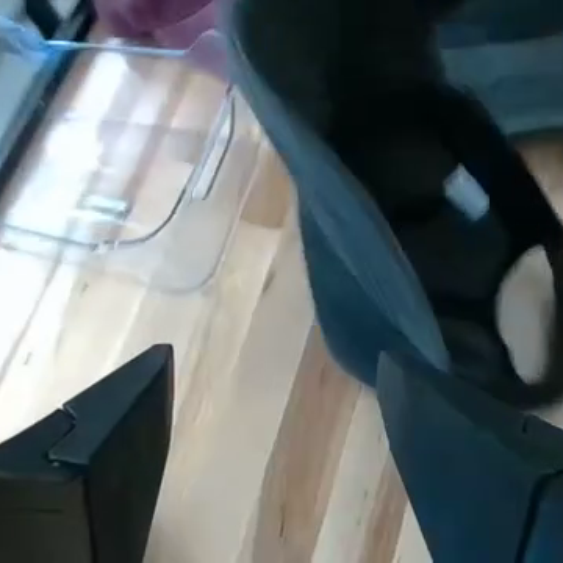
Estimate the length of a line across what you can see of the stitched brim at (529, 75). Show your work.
Real size ≈ 6.6 cm
Opposite edges: (523, 41), (541, 131)
Size in pixels = √((541 - 523)² + (131 - 41)²) = 92 px
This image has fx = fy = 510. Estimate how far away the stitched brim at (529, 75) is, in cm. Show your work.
Depth = focal length × real size / size in pixels = 510 × 6.6 / 92 = 36.6 cm
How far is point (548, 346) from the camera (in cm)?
31.8
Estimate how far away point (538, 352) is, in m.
0.318
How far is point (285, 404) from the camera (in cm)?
34.5
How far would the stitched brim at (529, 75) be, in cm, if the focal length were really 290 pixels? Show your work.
Depth = focal length × real size / size in pixels = 290 × 6.6 / 92 = 20.8 cm
